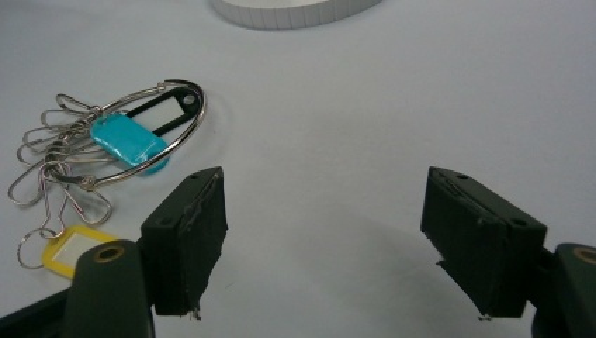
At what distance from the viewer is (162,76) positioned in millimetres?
210

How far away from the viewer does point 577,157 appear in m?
0.13

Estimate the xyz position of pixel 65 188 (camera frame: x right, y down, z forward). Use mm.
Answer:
(-119, 10, 155)

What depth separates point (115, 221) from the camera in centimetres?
14.9

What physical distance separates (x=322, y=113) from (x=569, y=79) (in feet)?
0.41

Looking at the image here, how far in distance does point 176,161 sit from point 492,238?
147 mm

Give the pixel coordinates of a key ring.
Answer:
(106, 145)

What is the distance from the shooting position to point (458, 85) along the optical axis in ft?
0.54

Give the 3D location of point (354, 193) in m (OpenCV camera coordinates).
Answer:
(0.026, 0.011, 0.138)

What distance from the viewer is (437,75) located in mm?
170

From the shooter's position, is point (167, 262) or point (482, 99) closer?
point (167, 262)

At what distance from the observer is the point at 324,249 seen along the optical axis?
12.6 centimetres

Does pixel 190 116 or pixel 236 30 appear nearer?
pixel 190 116

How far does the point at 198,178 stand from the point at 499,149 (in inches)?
5.20

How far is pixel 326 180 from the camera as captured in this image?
0.14 m

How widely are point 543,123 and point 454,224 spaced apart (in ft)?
0.35

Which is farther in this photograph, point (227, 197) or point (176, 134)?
point (176, 134)

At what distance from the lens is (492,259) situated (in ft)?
0.22
